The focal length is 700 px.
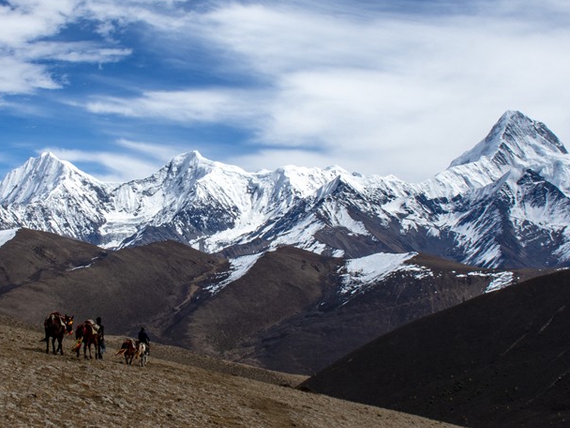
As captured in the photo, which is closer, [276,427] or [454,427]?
[276,427]

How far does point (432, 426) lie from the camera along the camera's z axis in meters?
44.1

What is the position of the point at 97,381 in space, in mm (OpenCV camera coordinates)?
(-7411, 6608, 27224)

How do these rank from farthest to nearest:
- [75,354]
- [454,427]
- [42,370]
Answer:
[454,427] → [75,354] → [42,370]

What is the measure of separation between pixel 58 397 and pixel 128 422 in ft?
9.06

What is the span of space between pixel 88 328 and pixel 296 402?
12.0 meters

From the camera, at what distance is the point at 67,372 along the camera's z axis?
27.5 metres

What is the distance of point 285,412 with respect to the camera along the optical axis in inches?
1309

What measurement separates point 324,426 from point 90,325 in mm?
11921

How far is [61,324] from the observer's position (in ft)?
109

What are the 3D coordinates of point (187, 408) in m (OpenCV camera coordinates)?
(-3.81, 7.40, 26.84)

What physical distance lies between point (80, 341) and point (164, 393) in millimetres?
7347

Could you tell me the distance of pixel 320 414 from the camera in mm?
35626

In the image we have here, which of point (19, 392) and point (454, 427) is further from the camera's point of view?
point (454, 427)

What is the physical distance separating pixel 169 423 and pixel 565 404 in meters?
68.2

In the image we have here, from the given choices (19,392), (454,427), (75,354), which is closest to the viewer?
(19,392)

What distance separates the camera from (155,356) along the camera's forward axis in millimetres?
70020

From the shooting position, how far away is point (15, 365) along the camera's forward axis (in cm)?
2569

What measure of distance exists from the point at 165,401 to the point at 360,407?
2258 centimetres

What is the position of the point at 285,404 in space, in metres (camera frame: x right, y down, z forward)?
(-0.14, 9.51, 36.12)

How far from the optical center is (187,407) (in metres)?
27.1

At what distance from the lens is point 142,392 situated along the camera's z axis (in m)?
27.3

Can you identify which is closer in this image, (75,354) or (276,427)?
(276,427)
